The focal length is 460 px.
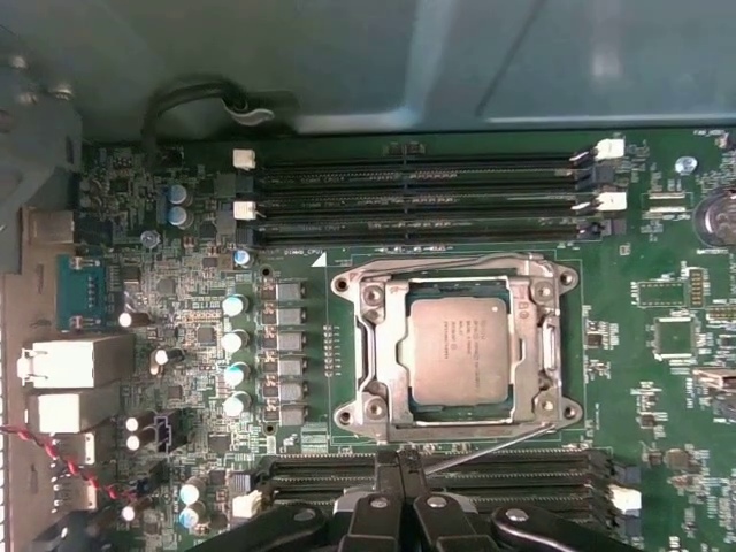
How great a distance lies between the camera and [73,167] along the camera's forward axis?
0.157 m

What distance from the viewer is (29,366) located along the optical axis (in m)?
0.164

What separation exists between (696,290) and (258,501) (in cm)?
19.9

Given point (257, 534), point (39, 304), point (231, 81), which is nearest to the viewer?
point (257, 534)

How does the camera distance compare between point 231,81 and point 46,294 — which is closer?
point 231,81

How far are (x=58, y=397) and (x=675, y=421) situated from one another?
24.5 centimetres

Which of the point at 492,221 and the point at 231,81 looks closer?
the point at 231,81

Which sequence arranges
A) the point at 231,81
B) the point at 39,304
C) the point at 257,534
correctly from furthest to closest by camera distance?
the point at 39,304, the point at 231,81, the point at 257,534

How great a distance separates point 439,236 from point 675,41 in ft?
0.320

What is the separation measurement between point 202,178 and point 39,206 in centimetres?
6.1

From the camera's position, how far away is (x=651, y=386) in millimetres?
189

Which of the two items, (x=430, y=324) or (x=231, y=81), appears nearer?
(x=231, y=81)

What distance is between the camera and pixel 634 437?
0.189m

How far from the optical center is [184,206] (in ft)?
0.629

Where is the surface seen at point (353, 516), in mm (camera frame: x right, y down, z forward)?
(-3, 53, 102)

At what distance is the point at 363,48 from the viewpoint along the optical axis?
0.433ft

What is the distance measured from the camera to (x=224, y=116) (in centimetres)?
17.6

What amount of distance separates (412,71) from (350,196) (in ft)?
0.191

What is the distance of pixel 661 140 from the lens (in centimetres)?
19.1

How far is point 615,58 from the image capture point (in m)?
0.136

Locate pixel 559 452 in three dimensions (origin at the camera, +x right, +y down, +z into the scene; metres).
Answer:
(0.079, 0.071, 0.187)

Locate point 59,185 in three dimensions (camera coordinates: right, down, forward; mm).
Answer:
(-123, -38, 179)

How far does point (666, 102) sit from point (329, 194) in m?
0.135
